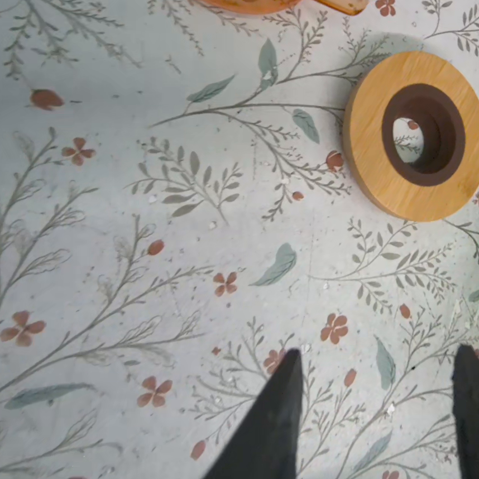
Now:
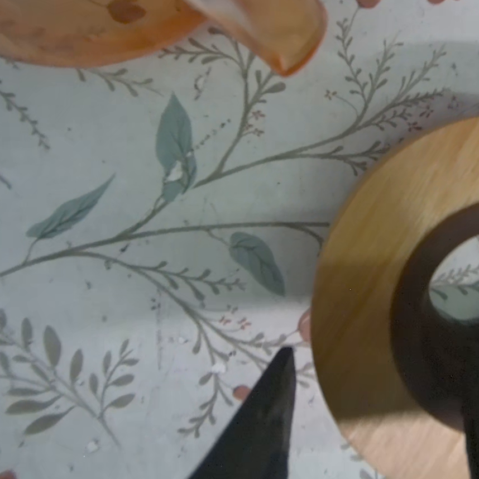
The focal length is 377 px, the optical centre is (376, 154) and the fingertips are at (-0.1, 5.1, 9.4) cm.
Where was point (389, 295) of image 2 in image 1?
[380, 120]
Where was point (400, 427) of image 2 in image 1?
[387, 181]
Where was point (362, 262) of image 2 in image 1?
[369, 104]
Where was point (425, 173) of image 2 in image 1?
[391, 71]
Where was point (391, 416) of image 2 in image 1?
[383, 176]
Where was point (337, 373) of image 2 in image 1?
[361, 153]
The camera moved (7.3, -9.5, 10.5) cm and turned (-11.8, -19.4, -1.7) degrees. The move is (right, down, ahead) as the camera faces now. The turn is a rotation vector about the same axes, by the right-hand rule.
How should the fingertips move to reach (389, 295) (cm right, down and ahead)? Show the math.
Match in image 1: (380, 120)
Lens distortion: small
Without the rotation = (380, 120) rotated by (11.8, 19.4, 1.7) degrees = (519, 35)
Parallax in y = 35 - 295 = -260 px
Pixels from centre = 35 - 154 = -119 px
Depth = (focal length × move down - pixels from centre × move ahead) / parallax = (377 × (-9.5) - (-119) × 10.5) / (-260) = (-3581.5 - (-1249.5)) / (-260) = -2332 / (-260) = 9.0 cm
Right of the camera ≈ 0.3 cm
Down from the camera ≈ 3.1 cm
From the fingertips = (right, down, depth) - fingertips = (0.3, 3.1, 9.0) - (-0.1, 5.1, 9.4) = (0.4, -2.0, -0.4) cm
Between the fingers? no
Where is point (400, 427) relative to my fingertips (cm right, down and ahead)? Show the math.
Match in image 1: (387, 181)
Lens distortion: small
Without the rotation = (387, 181) rotated by (11.8, 19.4, 1.7) degrees = (523, 104)
Parallax in y = 104 - 427 = -323 px
Pixels from centre = 104 - 154 = -50 px
Depth = (focal length × move down - pixels from centre × move ahead) / parallax = (377 × (-9.5) - (-50) × 10.5) / (-323) = (-3581.5 - (-525)) / (-323) = -3056.5 / (-323) = 9.5 cm
Right of the camera ≈ 0.6 cm
Down from the camera ≈ 6.4 cm
From the fingertips = (right, down, depth) - fingertips = (0.6, 6.4, 9.5) - (-0.1, 5.1, 9.4) = (0.7, 1.3, 0.1) cm
Between the fingers? maybe
